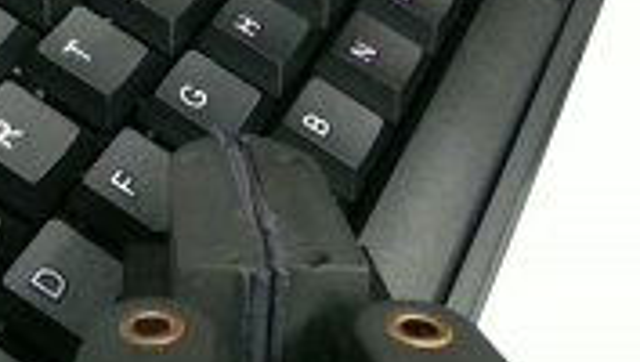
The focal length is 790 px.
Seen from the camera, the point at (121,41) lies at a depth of 12.3 centimeters.
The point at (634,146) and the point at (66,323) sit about 12.9 centimeters from each other.
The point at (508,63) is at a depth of 15.5 centimeters.
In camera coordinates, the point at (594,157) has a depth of 17.4 centimeters.
